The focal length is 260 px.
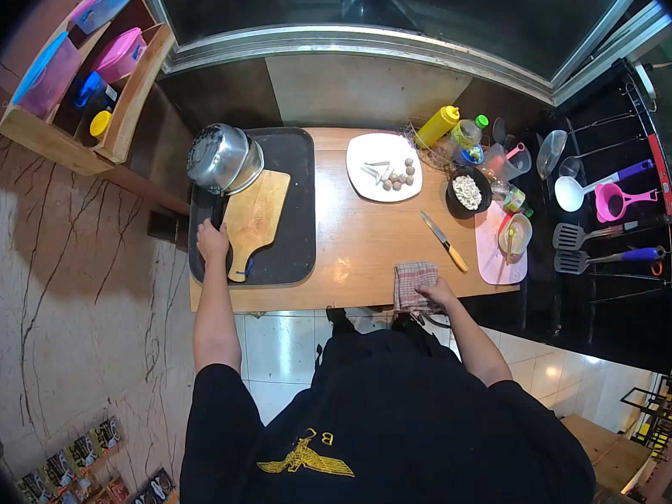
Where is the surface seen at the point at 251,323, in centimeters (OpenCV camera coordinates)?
(-46.2, 38.5, 134.1)

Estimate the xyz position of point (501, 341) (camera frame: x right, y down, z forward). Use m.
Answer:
(1.065, 0.568, 1.374)

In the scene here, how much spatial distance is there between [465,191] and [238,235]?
666 mm

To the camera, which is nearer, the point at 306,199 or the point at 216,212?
the point at 216,212

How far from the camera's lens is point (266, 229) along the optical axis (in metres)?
0.652

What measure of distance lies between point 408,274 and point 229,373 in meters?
0.518

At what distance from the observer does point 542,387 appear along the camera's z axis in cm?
130.8

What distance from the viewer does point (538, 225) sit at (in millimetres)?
659

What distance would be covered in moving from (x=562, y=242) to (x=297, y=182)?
734mm

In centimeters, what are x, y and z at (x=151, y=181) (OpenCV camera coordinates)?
(-48.6, -19.1, 55.0)

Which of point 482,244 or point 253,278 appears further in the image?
point 482,244

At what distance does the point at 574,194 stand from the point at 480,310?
0.689 m

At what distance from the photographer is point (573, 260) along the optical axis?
468 mm

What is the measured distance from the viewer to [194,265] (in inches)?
25.43

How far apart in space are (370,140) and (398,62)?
0.279 meters

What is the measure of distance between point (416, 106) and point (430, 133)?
0.302 feet

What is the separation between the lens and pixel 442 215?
29.26 inches

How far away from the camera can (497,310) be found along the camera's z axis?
87.5 centimetres

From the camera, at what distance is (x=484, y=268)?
73.0cm

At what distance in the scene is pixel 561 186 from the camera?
1.575ft
